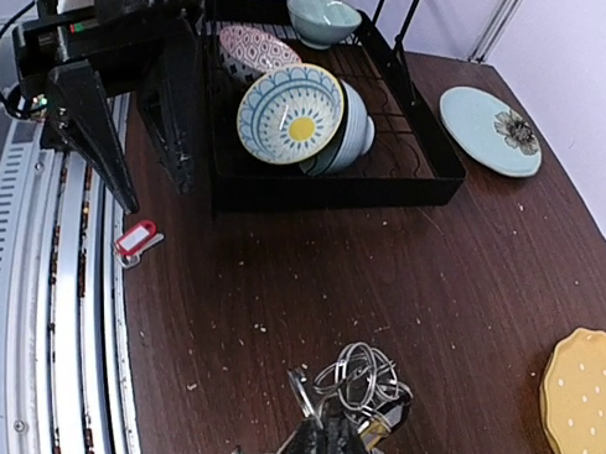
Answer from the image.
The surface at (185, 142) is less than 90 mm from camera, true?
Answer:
nope
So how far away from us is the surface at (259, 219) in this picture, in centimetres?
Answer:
approx. 44.2 cm
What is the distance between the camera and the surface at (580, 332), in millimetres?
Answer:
approx. 431 mm
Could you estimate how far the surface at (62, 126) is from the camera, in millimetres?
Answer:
approx. 197 mm
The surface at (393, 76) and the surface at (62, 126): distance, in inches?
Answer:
approx. 20.1 in
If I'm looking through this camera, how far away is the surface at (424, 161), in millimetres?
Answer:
approx. 532 mm
